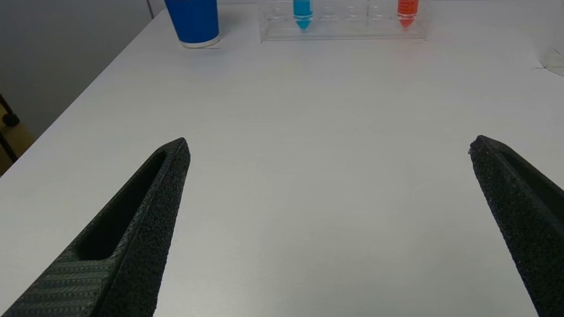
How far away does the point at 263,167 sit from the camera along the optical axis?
318 mm

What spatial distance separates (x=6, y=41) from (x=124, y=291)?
3.163 feet

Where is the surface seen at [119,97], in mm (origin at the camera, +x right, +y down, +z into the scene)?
(-187, -71, 425)

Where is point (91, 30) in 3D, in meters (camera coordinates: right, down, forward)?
(-0.392, -0.264, 0.761)

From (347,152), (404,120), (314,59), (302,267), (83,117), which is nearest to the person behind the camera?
(302,267)

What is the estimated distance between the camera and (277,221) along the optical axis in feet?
0.885

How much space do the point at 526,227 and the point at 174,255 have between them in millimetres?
224

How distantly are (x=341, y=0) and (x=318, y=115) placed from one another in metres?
0.267

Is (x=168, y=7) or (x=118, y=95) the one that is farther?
(x=168, y=7)

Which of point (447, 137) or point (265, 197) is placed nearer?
point (265, 197)

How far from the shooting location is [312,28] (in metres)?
0.526

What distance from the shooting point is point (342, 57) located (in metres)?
0.469

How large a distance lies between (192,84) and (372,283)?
0.317 metres

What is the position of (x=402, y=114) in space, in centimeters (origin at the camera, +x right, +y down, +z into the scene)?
(12.5, -4.6, 36.4)

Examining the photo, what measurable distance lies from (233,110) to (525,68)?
1.184 ft

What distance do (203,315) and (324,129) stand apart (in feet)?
0.663

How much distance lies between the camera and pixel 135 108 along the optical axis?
40.4 centimetres

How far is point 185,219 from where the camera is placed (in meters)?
0.279

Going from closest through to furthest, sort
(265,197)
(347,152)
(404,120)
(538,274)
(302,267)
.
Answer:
(538,274)
(302,267)
(265,197)
(347,152)
(404,120)

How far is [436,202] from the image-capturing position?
27.2 cm

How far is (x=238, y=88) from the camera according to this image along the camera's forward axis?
1.393ft

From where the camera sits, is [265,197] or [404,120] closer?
[265,197]

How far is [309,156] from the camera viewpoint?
0.324 metres
